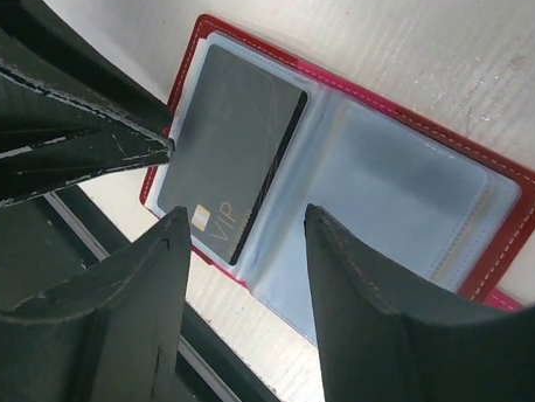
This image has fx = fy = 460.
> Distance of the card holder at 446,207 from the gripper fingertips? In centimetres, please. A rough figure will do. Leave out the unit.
7
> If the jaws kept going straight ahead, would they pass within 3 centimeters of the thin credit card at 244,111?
Yep.
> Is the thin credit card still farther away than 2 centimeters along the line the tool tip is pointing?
Yep.
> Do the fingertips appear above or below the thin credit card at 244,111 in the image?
Below.
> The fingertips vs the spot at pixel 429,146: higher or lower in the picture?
Lower.
